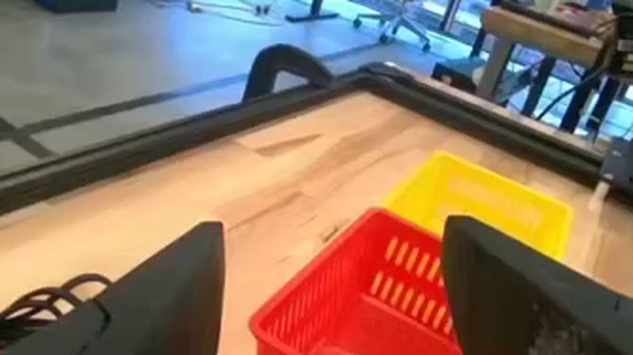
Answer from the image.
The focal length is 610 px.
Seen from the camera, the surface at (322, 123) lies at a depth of 66.8 centimeters.
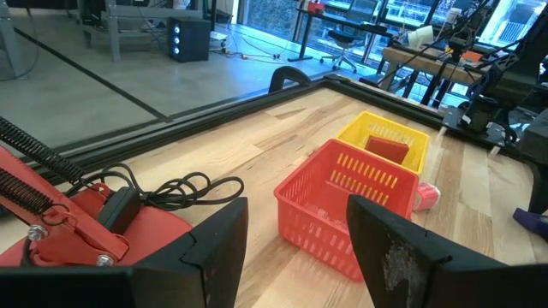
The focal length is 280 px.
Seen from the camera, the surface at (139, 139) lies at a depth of 35.1 centimeters.
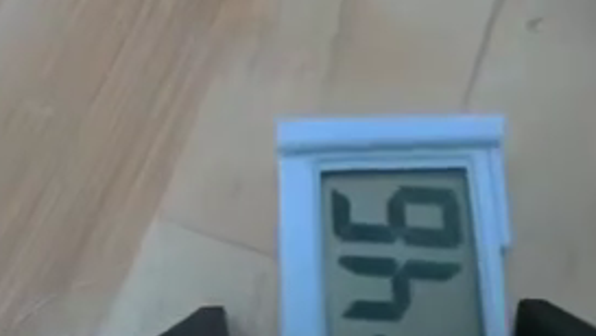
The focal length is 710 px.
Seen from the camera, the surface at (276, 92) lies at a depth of 11.6 centimeters.
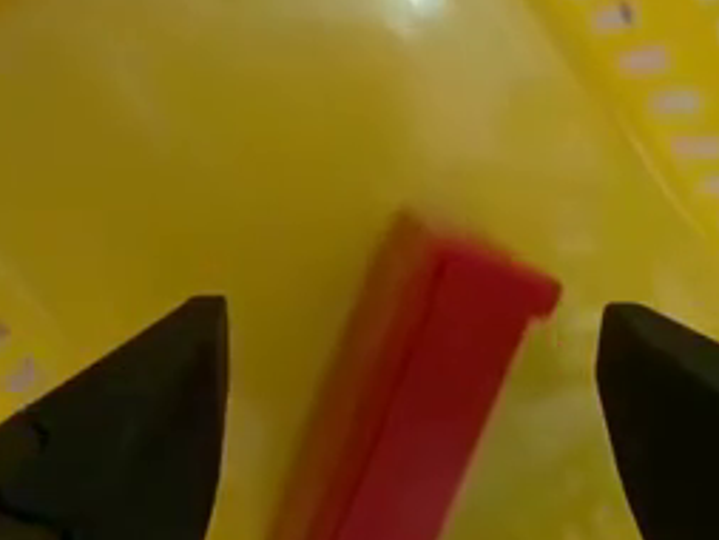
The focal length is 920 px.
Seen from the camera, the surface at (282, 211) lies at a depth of 13.5 centimeters.
